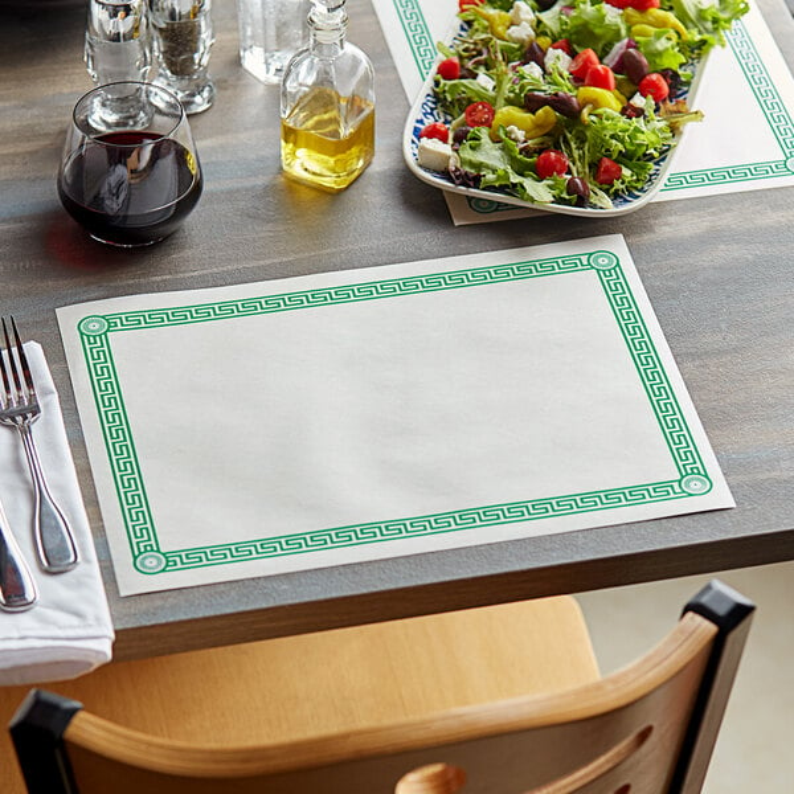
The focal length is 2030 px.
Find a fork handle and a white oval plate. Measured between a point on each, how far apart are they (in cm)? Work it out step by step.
Fork handle: pixel (48, 518), depth: about 117.5 cm
White oval plate: pixel (495, 195), depth: about 135.2 cm
Gap in the image plane: about 33.6 cm
Depth gap = 135.2 - 117.5 = 17.7 cm
Straight-line distance = sqrt(gap in the image plane^2 + depth gap^2) = sqrt(33.6^2 + 17.7^2) = 38.0 cm
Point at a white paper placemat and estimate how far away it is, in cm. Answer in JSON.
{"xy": [381, 416], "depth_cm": 124.7}
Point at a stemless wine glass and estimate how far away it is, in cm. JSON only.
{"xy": [129, 164], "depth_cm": 128.0}
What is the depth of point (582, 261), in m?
1.341
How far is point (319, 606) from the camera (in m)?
1.159
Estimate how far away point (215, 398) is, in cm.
124.8
